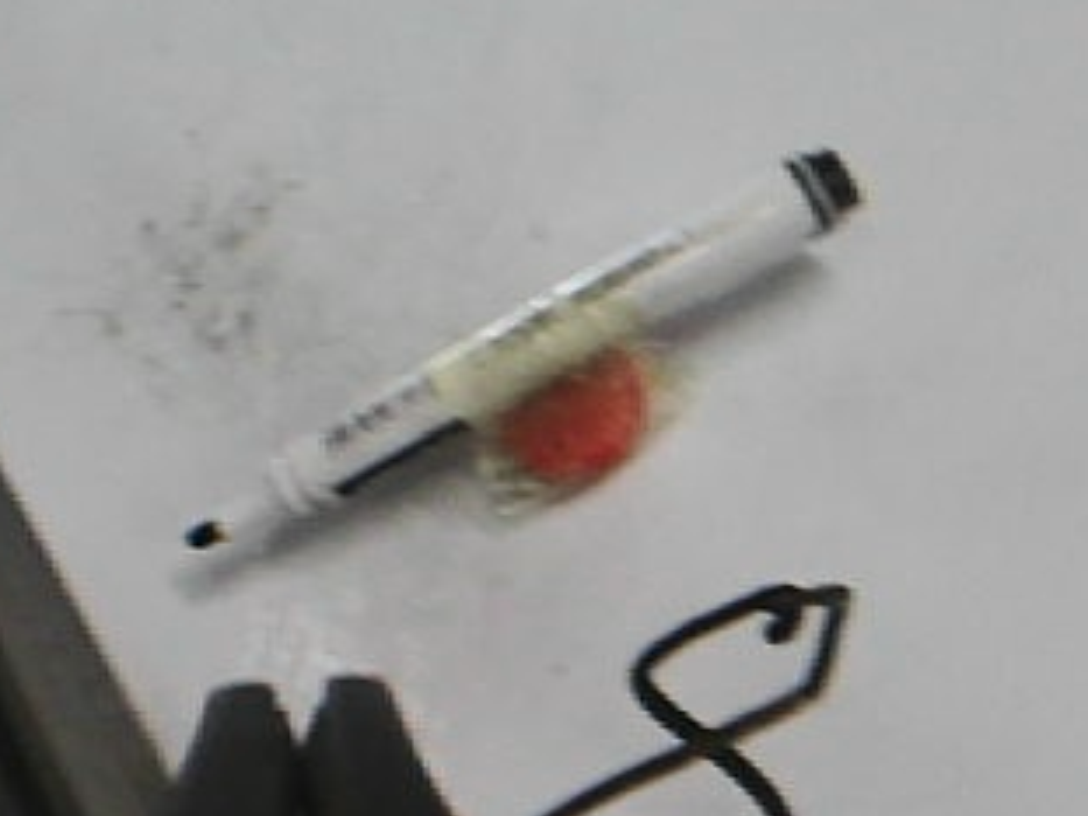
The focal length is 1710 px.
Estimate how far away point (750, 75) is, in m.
0.346
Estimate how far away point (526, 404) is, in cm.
31.7
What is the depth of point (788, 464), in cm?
29.8
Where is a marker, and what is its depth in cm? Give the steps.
Pixel: (715, 253)
Edges: (185, 538), (849, 176)
Span in pixels = √((849 − 185)² + (538 − 176)²) = 756 px
Real span ≈ 14.5 cm
Distance = focal length × real span ÷ span in pixels = 1710 × 14.5 ÷ 756 = 32.8 cm
